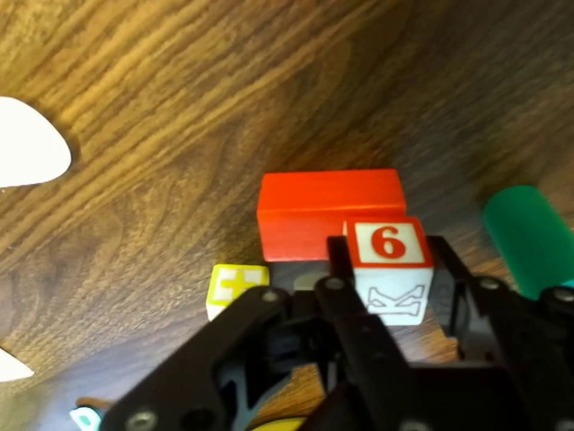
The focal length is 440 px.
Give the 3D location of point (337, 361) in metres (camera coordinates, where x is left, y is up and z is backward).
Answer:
(-0.012, -0.033, -0.100)

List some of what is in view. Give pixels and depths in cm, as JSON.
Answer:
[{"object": "white die", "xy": [393, 299], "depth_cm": 15.5}, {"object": "green cylinder", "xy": [547, 242], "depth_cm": 16.7}, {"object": "orange plush block", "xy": [332, 194], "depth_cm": 17.8}]

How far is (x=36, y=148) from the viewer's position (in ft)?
0.604

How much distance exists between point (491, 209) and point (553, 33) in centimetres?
7.6

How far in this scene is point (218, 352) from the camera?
0.318ft

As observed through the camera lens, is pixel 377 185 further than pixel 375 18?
Yes

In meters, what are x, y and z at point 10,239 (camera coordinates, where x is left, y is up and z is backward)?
(0.141, -0.012, -0.230)

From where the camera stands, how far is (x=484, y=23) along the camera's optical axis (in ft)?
0.509

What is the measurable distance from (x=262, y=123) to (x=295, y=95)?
0.060 ft

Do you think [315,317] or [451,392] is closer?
[451,392]

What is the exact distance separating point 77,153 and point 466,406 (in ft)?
0.595

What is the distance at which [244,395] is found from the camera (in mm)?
104

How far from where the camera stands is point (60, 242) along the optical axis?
230mm

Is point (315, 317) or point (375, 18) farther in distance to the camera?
point (375, 18)

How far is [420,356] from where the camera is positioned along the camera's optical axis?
280mm

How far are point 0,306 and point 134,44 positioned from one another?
187 mm

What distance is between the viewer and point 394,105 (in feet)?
0.576

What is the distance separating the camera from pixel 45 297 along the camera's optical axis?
0.843 ft
